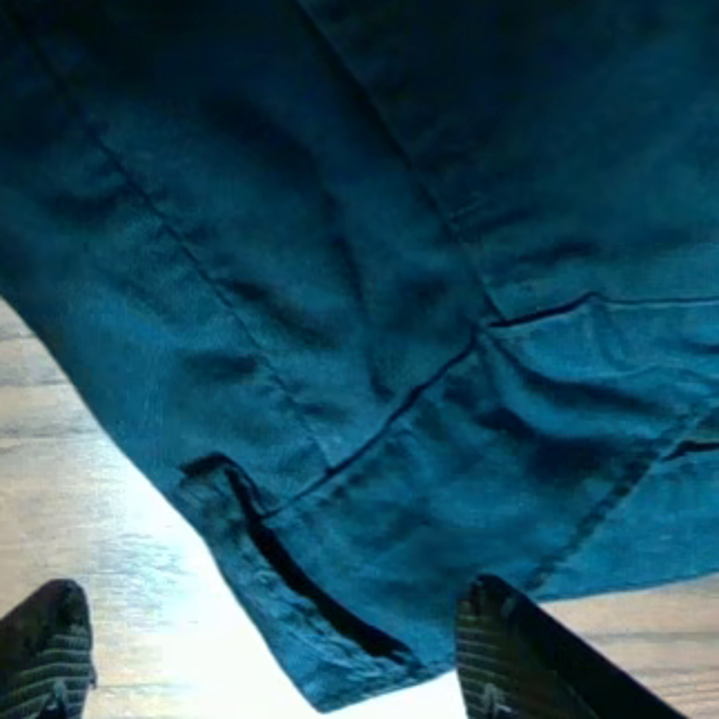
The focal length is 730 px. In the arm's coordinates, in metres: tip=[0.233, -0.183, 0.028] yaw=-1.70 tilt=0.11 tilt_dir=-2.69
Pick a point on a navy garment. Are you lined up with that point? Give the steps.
Navy garment: at (475, 243)
Where the gripper would land: (262, 512)
Gap right in the image ≈ 0.031 m
Gap up in the image ≈ 0.039 m
Image right, in the arm's axes = (cos(yaw), sin(yaw)) = (cos(-1.70), sin(-1.70)) = (-0.129, -0.992)
Image up, in the arm's axes = (-sin(yaw), cos(yaw)) = (0.992, -0.129)
Move = gap right × image right + gap up × image up = 0.031 × (-0.129, -0.992) + 0.039 × (0.992, -0.129) = (0.035, -0.036) m
Target = tip + move = (0.233, -0.183) + (0.035, -0.036) = (0.268, -0.219) m
Length of the move = √(0.035² + (-0.036)²) = 0.050 m
Lined up (within 0.02 m)? 0.050 ≥ 0.02, so no
